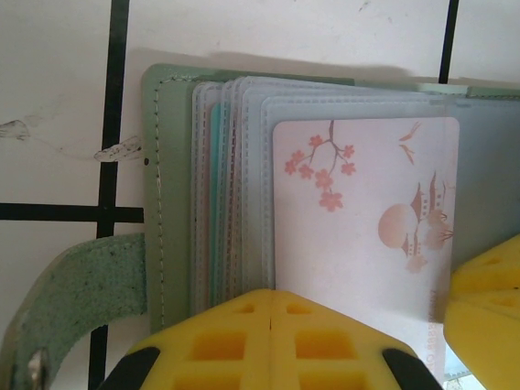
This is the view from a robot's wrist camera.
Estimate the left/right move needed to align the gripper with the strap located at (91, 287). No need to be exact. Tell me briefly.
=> 43 mm left.
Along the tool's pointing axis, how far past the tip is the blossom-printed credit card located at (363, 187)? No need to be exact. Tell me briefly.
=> 17 mm in the pointing direction.
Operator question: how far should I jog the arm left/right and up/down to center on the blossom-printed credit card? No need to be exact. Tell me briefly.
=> Shift it 25 mm right and 26 mm up.
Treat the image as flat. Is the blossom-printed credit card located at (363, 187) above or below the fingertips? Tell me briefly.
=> The blossom-printed credit card located at (363, 187) appears above the fingertips in the image.
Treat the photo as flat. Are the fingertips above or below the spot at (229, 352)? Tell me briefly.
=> The fingertips appear above the spot at (229, 352) in the photo.
